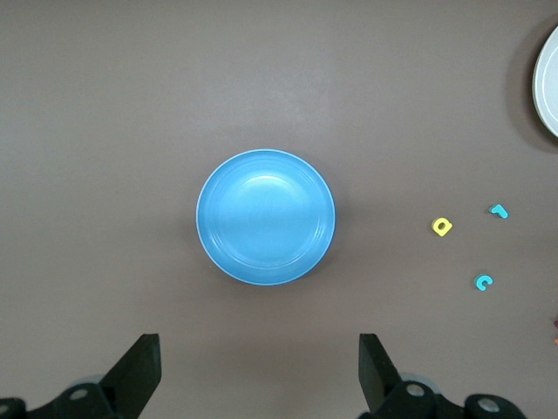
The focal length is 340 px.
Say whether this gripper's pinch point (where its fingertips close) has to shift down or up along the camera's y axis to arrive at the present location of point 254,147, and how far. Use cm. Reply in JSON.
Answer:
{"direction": "up", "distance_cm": 15.6}

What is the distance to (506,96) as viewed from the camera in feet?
1.584

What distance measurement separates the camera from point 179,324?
1.740 feet

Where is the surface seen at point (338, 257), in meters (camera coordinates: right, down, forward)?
(0.087, 0.068, 0.518)

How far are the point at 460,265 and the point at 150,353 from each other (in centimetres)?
51.1

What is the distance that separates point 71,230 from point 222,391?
34.8 cm

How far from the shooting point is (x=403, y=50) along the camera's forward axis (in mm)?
469

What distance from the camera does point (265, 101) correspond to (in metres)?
0.477

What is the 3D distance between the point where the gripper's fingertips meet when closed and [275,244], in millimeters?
341

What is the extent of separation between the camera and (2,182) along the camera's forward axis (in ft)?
1.598

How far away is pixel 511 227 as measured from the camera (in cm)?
51.6

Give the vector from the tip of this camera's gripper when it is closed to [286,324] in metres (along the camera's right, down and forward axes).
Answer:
(0.018, 0.113, 0.370)

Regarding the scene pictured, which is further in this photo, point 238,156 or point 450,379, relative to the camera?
point 450,379

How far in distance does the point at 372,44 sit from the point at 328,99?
0.095 meters

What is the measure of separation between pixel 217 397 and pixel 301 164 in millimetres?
403

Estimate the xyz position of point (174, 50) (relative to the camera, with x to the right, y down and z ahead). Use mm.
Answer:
(-147, -225, 463)

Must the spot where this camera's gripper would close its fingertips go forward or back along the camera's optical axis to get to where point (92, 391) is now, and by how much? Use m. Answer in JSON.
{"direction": "back", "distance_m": 0.060}

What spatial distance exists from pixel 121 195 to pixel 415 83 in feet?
1.489

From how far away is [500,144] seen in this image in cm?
49.5

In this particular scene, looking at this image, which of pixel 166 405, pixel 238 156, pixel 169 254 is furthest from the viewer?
pixel 166 405

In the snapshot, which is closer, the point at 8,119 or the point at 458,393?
the point at 8,119

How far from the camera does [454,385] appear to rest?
0.559 metres

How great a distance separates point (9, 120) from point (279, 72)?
15.26 inches

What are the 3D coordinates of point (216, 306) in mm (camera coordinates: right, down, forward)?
(-102, 146, 527)

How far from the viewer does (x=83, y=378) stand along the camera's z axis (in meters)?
0.543

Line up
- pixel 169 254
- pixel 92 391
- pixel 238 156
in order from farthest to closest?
pixel 169 254
pixel 238 156
pixel 92 391

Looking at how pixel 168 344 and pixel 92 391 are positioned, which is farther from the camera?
pixel 168 344
